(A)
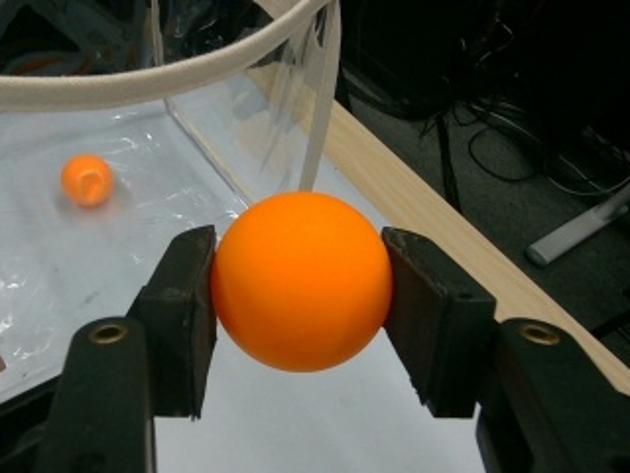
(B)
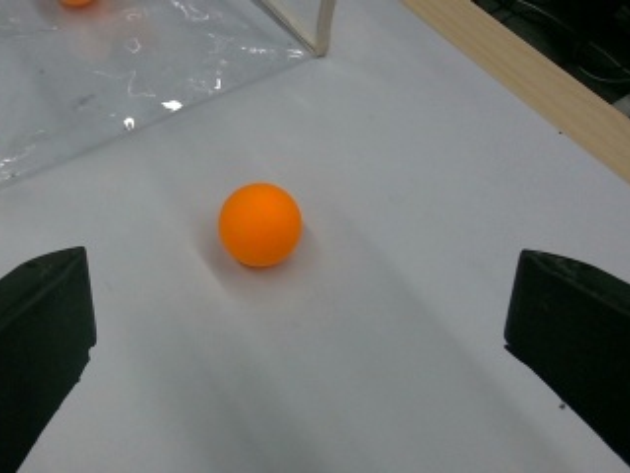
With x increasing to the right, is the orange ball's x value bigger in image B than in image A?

Yes

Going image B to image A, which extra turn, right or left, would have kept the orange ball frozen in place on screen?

Left

